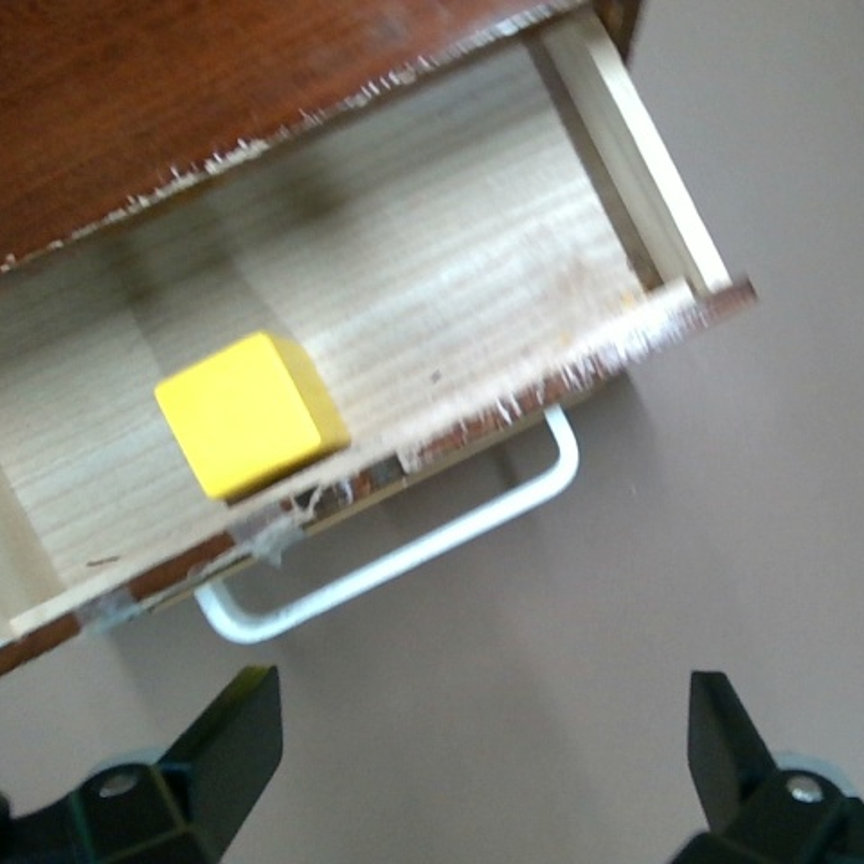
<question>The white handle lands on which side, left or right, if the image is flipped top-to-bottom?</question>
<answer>left</answer>
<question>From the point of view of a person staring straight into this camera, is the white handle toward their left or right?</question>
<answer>right</answer>
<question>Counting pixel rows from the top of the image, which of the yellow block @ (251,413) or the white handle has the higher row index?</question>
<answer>the white handle</answer>
